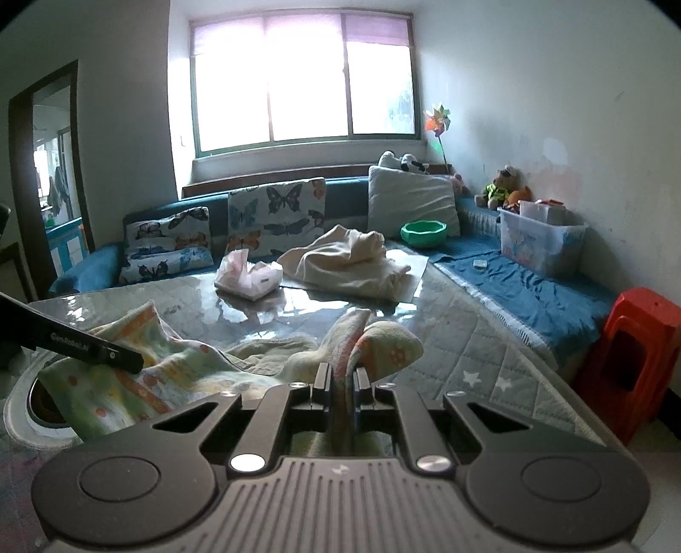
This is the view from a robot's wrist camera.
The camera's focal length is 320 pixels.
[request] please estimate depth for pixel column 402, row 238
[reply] around 6.2 feet
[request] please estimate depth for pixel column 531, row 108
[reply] around 4.3 feet
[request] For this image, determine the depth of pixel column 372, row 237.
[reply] around 1.8 feet
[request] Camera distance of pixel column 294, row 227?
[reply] around 6.1 feet
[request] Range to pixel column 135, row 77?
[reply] around 4.7 feet
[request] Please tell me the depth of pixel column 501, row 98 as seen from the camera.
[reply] around 5.0 feet
